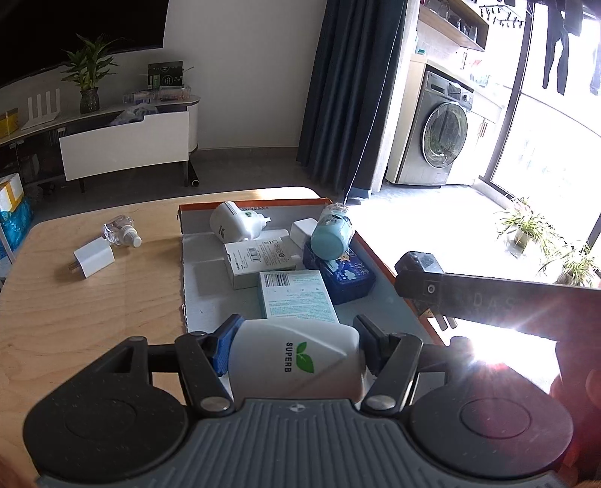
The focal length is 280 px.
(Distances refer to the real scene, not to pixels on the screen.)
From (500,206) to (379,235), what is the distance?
5.608 ft

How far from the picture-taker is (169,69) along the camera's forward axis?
1.08 meters

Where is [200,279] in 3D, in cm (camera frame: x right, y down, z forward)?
(-11.7, 2.6, 31.9)

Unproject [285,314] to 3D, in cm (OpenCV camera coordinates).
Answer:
(-1.3, 5.3, 25.9)

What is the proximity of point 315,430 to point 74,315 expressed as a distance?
1.052 feet

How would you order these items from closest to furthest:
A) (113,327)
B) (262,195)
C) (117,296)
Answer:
(113,327) < (117,296) < (262,195)

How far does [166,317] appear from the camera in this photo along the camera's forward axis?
269 millimetres

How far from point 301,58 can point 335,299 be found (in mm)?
1599

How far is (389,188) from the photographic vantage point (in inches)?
67.09

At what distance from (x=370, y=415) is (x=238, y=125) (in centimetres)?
172.0

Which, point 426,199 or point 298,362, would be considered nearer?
point 298,362

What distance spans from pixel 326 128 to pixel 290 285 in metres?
1.28

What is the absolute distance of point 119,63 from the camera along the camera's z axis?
3.146 ft

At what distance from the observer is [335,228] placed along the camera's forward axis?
0.31m

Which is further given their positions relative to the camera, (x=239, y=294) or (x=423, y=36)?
(x=423, y=36)

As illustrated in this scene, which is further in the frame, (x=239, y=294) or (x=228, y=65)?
(x=228, y=65)

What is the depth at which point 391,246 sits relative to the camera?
1.19 metres

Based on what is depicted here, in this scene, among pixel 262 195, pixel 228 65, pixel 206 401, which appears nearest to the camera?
pixel 206 401

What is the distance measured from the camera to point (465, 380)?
6.3cm

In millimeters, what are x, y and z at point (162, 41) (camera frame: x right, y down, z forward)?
(-697, -1097, 984)

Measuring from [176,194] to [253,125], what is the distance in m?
0.67

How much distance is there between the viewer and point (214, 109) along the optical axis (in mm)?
1392

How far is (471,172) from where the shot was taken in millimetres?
2072
